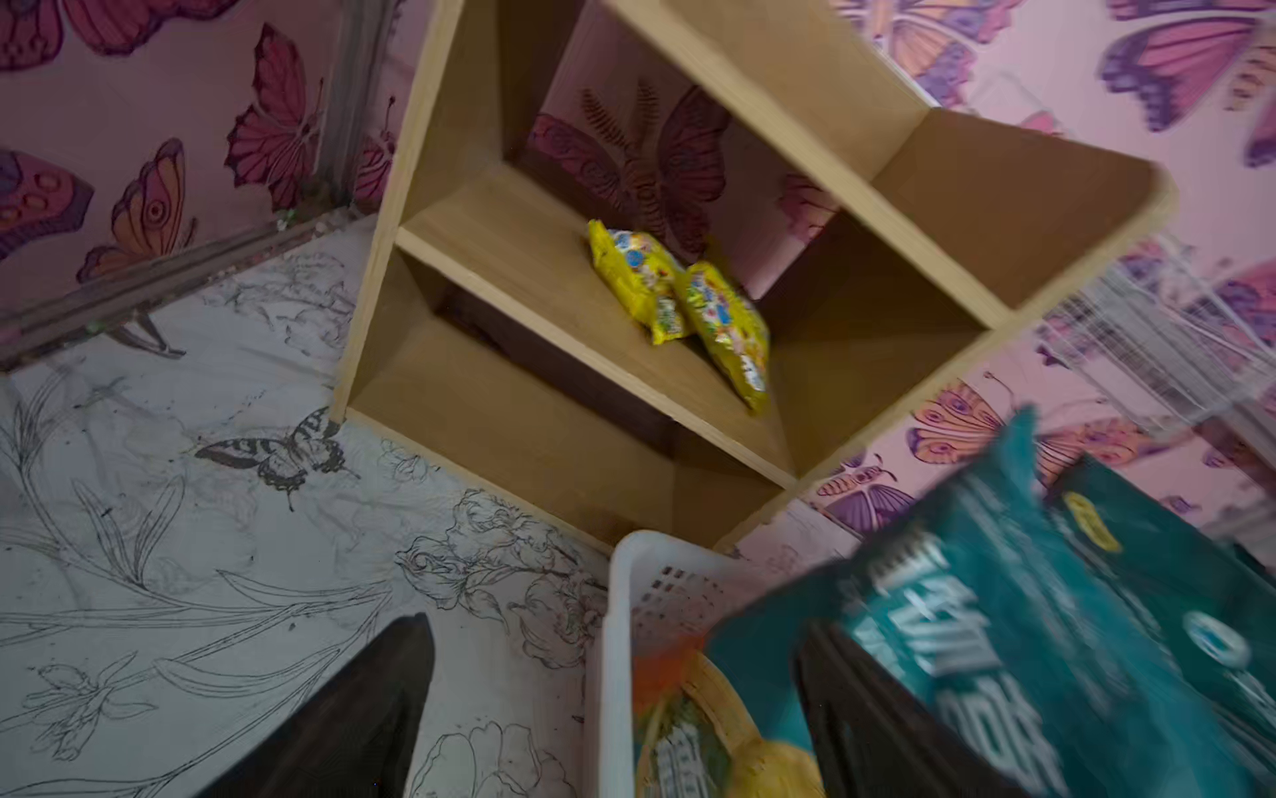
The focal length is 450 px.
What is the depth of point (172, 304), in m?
0.34
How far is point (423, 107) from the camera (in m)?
0.22
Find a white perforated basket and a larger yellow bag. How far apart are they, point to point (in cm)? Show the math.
White perforated basket: at (675, 586), depth: about 32.2 cm
Larger yellow bag: at (635, 264), depth: about 33.1 cm
Gap across the image: about 22.1 cm
Depth gap = 33.1 - 32.2 = 0.9 cm
Total distance = sqrt(gap across the image^2 + depth gap^2) = sqrt(22.1^2 + 0.9^2) = 22.1 cm
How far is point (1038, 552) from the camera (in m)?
0.16
